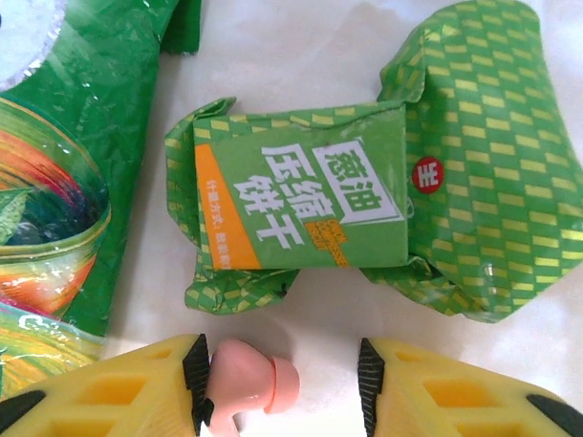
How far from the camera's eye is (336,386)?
0.096 meters

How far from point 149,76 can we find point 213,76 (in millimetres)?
16

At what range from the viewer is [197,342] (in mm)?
85

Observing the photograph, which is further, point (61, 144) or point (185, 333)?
point (185, 333)

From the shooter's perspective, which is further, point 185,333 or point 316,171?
point 185,333

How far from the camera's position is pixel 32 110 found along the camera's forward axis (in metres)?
0.072

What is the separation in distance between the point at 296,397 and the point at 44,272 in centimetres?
6.5

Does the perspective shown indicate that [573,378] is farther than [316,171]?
Yes

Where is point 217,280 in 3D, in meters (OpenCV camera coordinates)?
(-0.017, 0.014, 0.084)

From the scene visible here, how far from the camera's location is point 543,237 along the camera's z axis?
6.4cm

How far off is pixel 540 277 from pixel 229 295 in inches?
2.37

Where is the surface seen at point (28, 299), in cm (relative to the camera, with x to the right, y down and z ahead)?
(-5.8, 1.8, 8.1)

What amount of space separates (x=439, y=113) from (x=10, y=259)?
0.092 m

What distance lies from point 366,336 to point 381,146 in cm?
5.0

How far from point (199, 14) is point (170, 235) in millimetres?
52

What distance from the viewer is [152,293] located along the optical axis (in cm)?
9.7

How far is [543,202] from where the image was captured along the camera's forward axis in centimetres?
6.3

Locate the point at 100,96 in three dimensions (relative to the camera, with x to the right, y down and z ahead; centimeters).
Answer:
(-3.8, -2.5, 7.4)

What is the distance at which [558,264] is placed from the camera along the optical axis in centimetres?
6.5

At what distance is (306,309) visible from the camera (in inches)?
3.70

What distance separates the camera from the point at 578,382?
9.1cm
